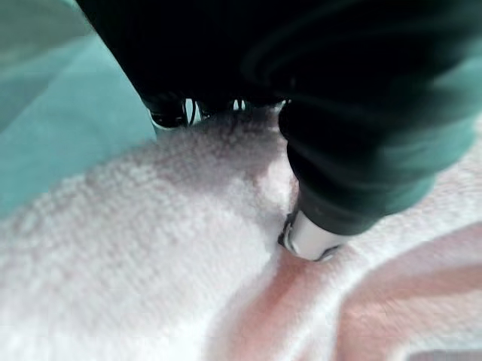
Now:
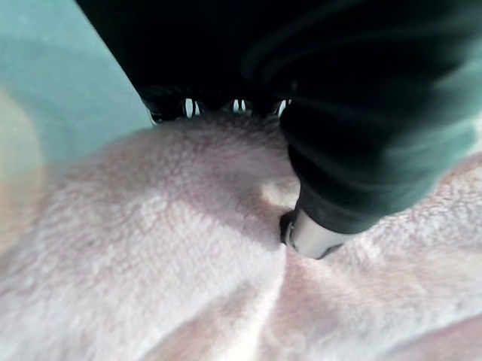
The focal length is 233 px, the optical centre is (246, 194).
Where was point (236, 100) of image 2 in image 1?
on the gripper
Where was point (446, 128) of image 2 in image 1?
on the gripper
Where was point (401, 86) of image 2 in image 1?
on the gripper
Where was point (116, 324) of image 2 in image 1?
out of view
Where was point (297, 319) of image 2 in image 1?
out of view
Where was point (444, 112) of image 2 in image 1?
on the gripper
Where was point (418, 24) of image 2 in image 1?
on the gripper
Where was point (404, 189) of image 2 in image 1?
on the gripper
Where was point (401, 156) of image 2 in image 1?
on the gripper
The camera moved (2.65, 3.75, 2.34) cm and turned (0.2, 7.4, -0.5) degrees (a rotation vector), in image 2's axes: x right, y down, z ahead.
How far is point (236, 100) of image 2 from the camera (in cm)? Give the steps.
Match in image 1: it moves with the camera, so can't triangulate
Estimated depth ≈ 10.0 cm
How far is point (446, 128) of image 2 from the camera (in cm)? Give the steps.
Match in image 1: it moves with the camera, so can't triangulate
Estimated depth ≈ 4.9 cm
